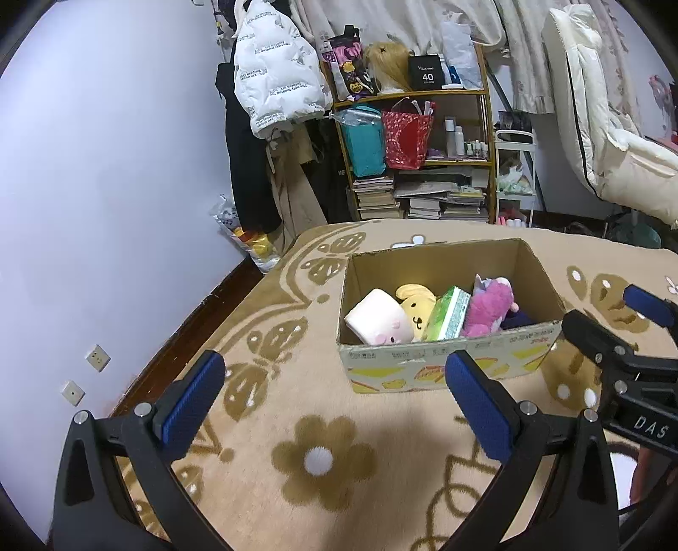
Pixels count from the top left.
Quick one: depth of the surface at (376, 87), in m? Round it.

I'd estimate 0.95 m.

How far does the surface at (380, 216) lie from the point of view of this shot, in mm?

Roughly 1261 mm from the viewpoint.

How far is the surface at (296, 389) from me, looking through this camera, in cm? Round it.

About 33 cm.

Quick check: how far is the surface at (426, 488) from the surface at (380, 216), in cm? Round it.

I get 120 cm.

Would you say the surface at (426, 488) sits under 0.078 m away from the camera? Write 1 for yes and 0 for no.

0

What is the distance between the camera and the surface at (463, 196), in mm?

1084 mm from the camera.

